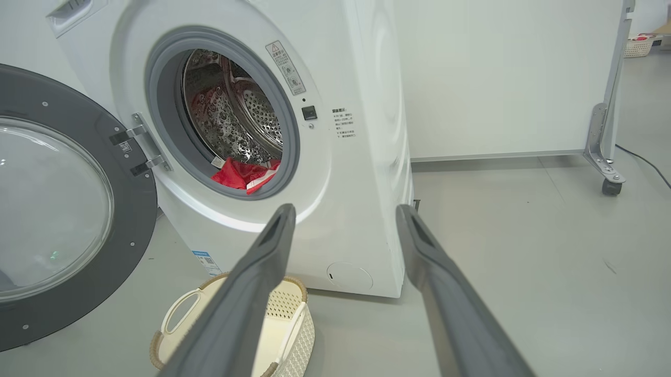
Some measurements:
If you measured from the camera, would the grey seal located at (290, 151) or the spot at pixel (558, 26) be closer?
the grey seal located at (290, 151)

Checking: how far is the spot at pixel (501, 228) from my camera right now?
~0.650 m

Which one is more distant from the lens: the spot at pixel (474, 159) or the spot at pixel (521, 219)?
the spot at pixel (474, 159)

How far is the spot at pixel (425, 153) from me, looking through this camera?
~0.929 m

I'm checking: the spot at pixel (563, 244) further than 1 m from the camera? (yes/no)
no

depth of the spot at pixel (615, 64)
~0.642 m

